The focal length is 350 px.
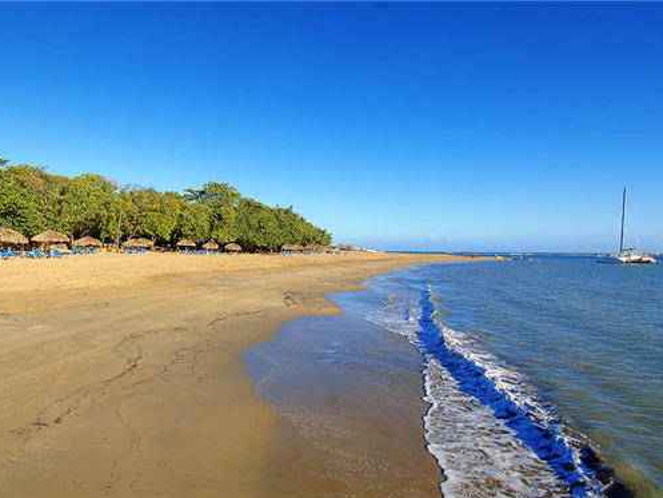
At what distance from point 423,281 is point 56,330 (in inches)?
1044

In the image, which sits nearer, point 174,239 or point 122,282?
point 122,282

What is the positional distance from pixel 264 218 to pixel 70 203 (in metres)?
28.5

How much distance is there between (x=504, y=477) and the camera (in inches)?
148

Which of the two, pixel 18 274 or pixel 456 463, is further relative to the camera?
pixel 18 274

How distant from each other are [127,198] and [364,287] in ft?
130

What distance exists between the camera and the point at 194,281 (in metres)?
19.0

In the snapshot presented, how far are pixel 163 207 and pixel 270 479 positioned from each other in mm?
51189

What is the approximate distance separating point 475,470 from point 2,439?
4.95 metres

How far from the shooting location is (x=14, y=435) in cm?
362

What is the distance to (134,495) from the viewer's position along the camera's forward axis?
2.90 meters

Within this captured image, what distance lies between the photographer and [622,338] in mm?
10188

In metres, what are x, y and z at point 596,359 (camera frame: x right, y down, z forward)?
(5.85, 2.45, 8.05)

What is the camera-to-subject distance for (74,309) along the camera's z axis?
9.86 metres

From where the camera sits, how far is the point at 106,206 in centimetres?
4370

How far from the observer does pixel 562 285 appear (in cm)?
2759

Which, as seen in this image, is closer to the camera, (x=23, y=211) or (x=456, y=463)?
(x=456, y=463)

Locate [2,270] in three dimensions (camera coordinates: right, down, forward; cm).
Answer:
(-1485, 97, 1543)

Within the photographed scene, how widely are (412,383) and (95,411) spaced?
485 cm

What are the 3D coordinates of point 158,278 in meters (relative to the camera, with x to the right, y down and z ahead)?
(-9.37, 1.59, 18.79)

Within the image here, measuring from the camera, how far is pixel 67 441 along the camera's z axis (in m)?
3.62

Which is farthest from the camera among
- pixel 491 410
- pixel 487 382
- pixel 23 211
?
pixel 23 211

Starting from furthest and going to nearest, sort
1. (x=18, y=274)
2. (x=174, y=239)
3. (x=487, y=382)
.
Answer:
1. (x=174, y=239)
2. (x=18, y=274)
3. (x=487, y=382)
